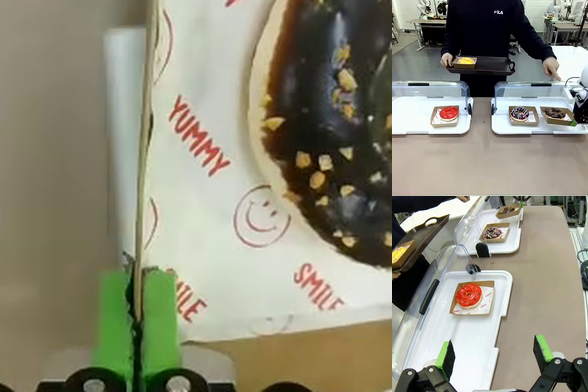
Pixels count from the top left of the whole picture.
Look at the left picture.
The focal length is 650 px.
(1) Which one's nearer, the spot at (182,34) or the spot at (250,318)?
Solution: the spot at (182,34)
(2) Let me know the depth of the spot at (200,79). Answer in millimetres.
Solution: about 196 millimeters
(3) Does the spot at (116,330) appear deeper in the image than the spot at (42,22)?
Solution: no
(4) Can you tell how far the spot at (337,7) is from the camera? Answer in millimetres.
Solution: about 159 millimeters
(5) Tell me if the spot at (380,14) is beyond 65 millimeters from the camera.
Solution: yes
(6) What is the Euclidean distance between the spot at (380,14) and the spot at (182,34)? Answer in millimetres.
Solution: about 61 millimeters
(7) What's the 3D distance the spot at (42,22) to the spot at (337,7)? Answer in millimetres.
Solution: about 105 millimeters
